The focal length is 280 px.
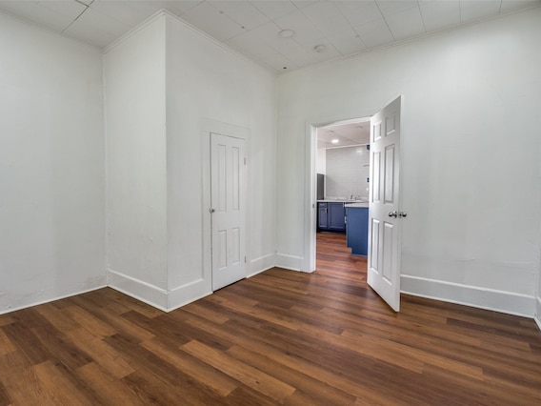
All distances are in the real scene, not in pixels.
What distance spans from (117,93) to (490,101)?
4.21 meters

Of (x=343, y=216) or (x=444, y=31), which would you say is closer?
(x=444, y=31)

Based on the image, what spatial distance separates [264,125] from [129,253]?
259cm

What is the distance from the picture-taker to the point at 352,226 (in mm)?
5434

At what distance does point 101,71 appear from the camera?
11.3 ft

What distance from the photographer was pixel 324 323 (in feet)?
8.63

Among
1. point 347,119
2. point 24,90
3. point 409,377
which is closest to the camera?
point 409,377

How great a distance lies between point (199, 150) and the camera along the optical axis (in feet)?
10.5

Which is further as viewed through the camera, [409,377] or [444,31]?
[444,31]

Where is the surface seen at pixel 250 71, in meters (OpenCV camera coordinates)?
(-0.30, -1.87, 3.90)

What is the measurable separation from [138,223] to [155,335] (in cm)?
133

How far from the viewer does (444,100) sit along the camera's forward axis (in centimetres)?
322

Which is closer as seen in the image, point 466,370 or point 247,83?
point 466,370

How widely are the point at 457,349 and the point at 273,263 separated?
265 centimetres

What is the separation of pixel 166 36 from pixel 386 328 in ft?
11.6

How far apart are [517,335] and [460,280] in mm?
760

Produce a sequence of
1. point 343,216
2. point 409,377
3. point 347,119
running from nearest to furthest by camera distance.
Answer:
point 409,377, point 347,119, point 343,216

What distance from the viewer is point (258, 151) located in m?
4.12

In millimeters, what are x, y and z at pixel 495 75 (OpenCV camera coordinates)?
(2348, -1331, 3002)

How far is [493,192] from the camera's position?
3.03 m

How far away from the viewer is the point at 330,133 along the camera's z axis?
718 cm

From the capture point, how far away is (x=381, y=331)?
8.23ft

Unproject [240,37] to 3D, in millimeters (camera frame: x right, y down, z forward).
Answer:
(-365, -1971, 3288)
